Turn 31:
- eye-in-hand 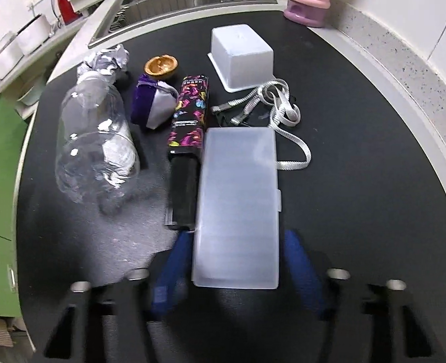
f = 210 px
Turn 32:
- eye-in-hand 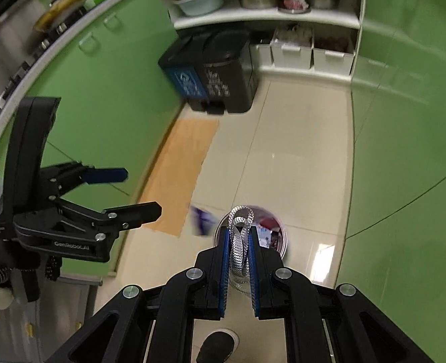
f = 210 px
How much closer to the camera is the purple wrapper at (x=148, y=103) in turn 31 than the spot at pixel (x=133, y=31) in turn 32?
494 millimeters
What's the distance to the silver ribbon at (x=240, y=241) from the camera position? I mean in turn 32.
113 millimeters
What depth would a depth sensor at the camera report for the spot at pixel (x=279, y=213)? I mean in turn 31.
129 millimeters
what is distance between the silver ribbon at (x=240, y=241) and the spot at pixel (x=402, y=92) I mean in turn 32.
452 millimeters
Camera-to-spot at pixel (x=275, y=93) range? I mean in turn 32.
1014 millimeters
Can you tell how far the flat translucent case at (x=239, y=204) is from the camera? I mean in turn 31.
120 millimeters
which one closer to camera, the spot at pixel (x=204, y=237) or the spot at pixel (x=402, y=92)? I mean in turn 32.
the spot at pixel (x=402, y=92)
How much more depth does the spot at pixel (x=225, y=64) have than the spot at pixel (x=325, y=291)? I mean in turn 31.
105 millimeters
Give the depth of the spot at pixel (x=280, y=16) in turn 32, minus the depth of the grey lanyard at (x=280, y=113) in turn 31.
526 millimeters
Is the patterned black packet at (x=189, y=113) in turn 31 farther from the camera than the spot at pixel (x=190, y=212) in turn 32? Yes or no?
no
